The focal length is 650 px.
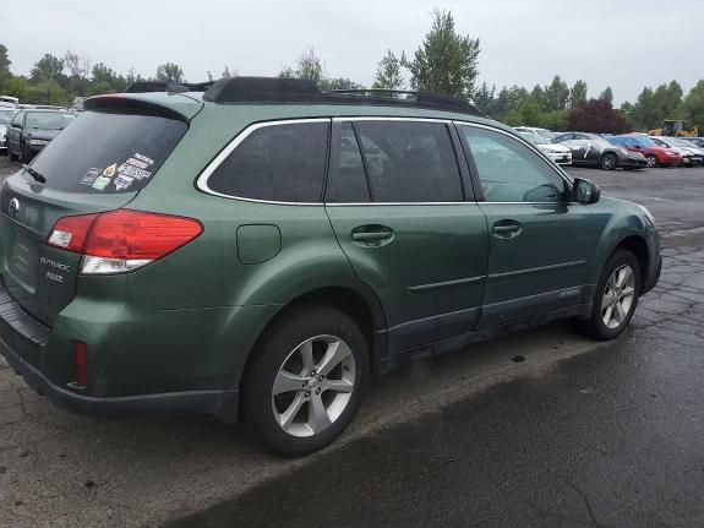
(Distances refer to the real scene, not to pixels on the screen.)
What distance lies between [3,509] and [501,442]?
7.63 feet

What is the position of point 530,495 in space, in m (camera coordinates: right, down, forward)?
(0.80, 1.04, 2.90)

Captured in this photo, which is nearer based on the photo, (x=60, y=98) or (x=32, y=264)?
(x=32, y=264)

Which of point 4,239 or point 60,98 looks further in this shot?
point 60,98

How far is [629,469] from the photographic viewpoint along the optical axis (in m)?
3.15

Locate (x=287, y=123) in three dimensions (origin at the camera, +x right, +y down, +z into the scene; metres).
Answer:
(-0.31, -0.67, 3.05)

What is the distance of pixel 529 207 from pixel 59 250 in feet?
9.17

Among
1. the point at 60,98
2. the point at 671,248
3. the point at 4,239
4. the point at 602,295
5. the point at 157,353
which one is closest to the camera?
the point at 157,353

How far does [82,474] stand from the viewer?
9.48 feet

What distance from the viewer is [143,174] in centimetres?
269

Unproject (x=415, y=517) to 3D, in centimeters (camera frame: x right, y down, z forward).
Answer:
(27, 106, 270)

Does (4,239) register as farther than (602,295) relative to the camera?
No

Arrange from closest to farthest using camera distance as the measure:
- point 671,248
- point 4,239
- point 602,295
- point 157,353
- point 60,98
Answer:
point 157,353 < point 4,239 < point 602,295 < point 671,248 < point 60,98

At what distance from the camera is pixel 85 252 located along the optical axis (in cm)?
253

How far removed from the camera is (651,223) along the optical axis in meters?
5.29

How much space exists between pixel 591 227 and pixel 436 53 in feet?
118

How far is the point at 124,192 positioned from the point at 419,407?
205 cm

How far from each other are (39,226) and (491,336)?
265cm

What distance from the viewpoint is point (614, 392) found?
408 centimetres

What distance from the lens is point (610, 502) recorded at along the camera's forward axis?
2.87 m

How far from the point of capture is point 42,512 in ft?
8.53

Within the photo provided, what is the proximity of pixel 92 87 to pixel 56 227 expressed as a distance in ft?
252

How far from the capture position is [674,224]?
12.0 metres
